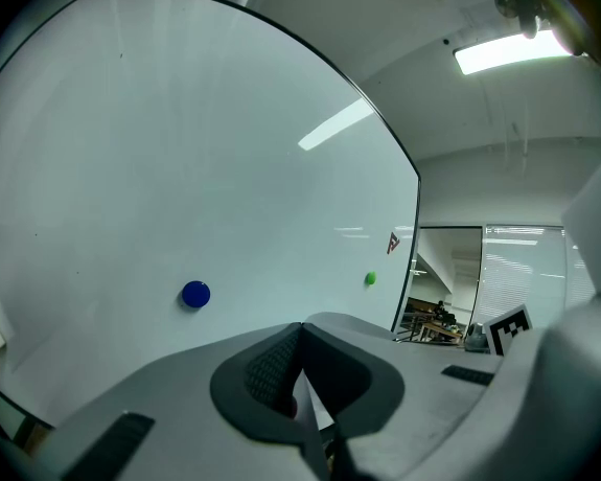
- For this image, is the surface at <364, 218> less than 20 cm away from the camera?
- Nope.
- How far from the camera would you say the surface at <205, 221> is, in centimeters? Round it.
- Approx. 15 cm.
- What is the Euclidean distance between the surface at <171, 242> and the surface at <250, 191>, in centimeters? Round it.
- Approx. 10 cm.
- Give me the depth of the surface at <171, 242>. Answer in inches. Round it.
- Approx. 5 in.
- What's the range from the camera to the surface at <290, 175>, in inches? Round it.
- Approx. 8 in.
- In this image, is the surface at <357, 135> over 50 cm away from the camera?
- Nope.
